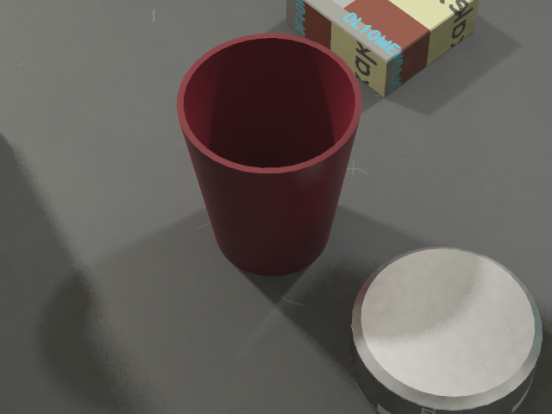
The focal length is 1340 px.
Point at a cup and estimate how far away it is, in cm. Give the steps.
Pixel: (270, 127)
Edges: (248, 35), (317, 257)
Apparent span = sqrt((317 - 248)^2 + (257 - 35)^2) = 232 px
Real span: about 11.5 cm
Distance from the camera = focal length * real span / apparent span = 1340 * 11.5 / 232 = 66.4 cm
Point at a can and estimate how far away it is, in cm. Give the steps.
Pixel: (444, 335)
Edges: (351, 330), (542, 330)
Apparent span = 542 - 351 = 191 px
Real span: about 8.4 cm
Distance from the camera = focal length * real span / apparent span = 1340 * 8.4 / 191 = 58.9 cm
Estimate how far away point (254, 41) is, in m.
0.613
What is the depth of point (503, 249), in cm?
65.9
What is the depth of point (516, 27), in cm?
74.9
